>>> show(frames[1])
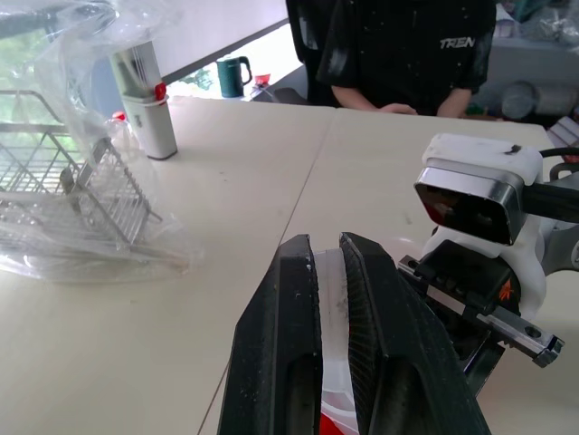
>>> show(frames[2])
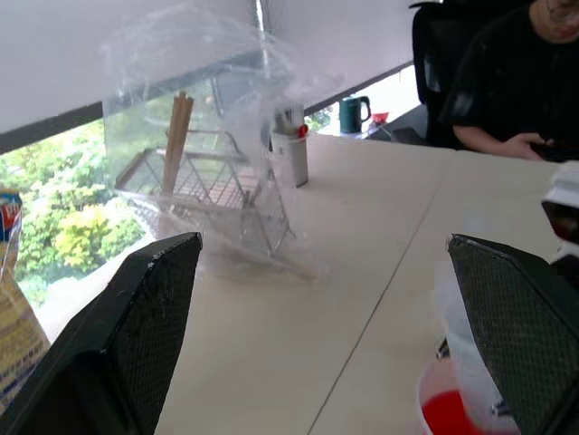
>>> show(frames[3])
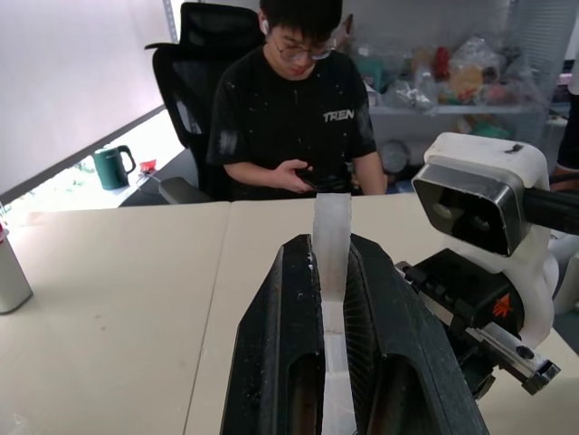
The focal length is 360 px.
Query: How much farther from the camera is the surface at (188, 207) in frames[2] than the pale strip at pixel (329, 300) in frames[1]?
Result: 321 millimetres
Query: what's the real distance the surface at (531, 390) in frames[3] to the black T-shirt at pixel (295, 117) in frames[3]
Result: about 885 millimetres
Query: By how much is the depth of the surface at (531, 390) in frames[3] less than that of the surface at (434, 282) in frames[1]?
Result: 39 millimetres
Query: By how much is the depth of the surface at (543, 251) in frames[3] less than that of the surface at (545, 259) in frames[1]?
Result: 60 millimetres
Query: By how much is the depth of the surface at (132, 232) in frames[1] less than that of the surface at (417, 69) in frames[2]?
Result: 854 millimetres
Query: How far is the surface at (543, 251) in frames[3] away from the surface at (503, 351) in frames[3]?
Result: about 48 millimetres
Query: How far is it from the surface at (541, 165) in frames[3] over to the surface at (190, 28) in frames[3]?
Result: about 1167 millimetres
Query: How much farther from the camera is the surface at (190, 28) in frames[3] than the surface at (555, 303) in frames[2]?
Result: 1017 millimetres
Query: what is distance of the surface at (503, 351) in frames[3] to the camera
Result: about 139 millimetres
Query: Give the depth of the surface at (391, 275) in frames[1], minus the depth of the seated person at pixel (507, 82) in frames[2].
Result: -862 millimetres
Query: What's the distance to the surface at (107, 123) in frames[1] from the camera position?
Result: about 333 millimetres
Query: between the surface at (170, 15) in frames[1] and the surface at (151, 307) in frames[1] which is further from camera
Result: the surface at (151, 307) in frames[1]
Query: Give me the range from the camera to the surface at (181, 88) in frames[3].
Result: about 1092 millimetres
